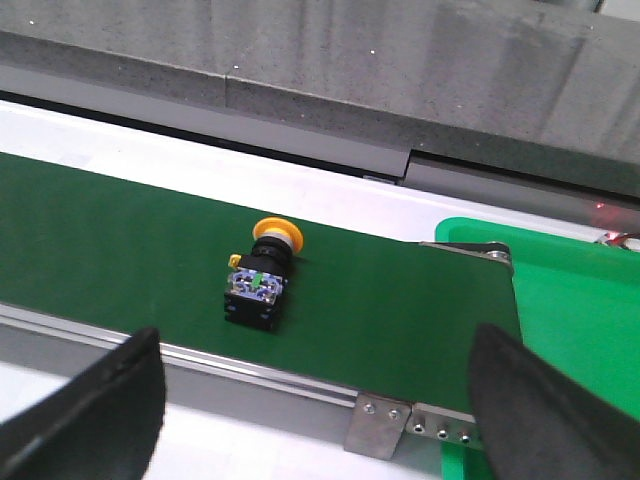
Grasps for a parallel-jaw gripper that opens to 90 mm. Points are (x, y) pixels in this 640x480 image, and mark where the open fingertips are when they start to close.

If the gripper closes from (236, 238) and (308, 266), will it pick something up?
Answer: Yes

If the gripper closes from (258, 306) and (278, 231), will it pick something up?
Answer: No

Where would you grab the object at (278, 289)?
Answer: [[236, 236], [305, 298]]

